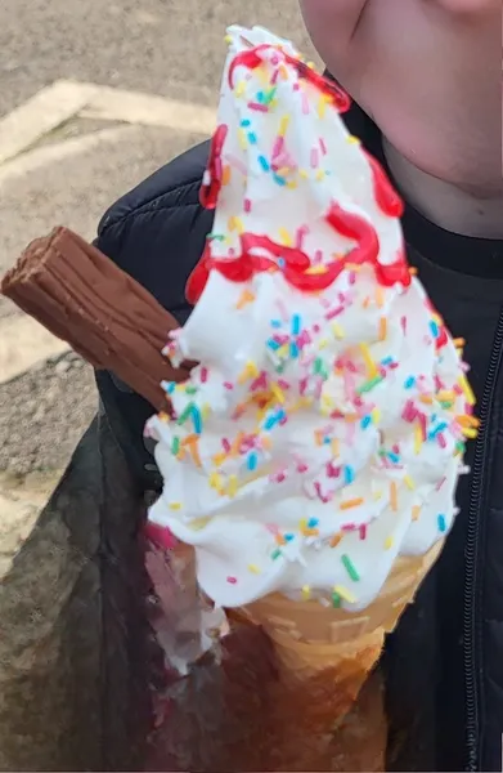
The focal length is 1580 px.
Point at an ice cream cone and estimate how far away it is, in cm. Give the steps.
Pixel: (338, 628)
Edge pixels: (277, 646), (441, 548)
Apparent span = sqrt((441 - 277)**2 + (646 - 548)**2) = 191 px
Physical span ~ 4.5 cm
Depth = focal length * physical span / apparent span = 1580 * 4.5 / 191 = 37.2 cm
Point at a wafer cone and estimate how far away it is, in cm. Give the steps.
Pixel: (332, 671)
Edge pixels: (299, 769), (399, 558)
Apparent span = sqrt((399 - 299)**2 + (769 - 558)**2) = 233 px
Physical span ~ 5.7 cm
Depth = focal length * physical span / apparent span = 1580 * 5.7 / 233 = 38.7 cm
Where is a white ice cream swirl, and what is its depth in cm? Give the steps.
Pixel: (306, 374)
Edge pixels: (286, 44), (317, 595)
Apparent span = sqrt((317 - 286)**2 + (595 - 44)**2) = 552 px
Physical span ~ 12.1 cm
Depth = focal length * physical span / apparent span = 1580 * 12.1 / 552 = 34.6 cm
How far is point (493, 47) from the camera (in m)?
0.363
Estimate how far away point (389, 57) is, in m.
0.383
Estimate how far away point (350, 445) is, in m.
0.344
